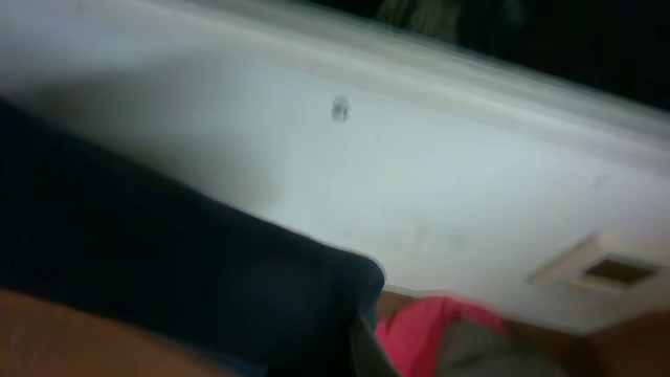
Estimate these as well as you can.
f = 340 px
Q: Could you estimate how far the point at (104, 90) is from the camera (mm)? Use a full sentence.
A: The distance from the camera to the point at (104, 90) is 345 mm.
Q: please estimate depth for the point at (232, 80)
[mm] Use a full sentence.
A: In this image, the depth of the point at (232, 80) is roughly 317 mm.
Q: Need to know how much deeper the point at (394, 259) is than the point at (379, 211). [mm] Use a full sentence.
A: The point at (394, 259) is more remote from the camera than the point at (379, 211) by 79 mm.
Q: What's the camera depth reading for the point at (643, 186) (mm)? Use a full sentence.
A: Relative to the camera, the point at (643, 186) sits at a depth of 348 mm.
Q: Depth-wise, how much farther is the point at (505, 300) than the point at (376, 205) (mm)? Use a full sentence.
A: Compared with the point at (376, 205), the point at (505, 300) is farther from the lens by 139 mm.
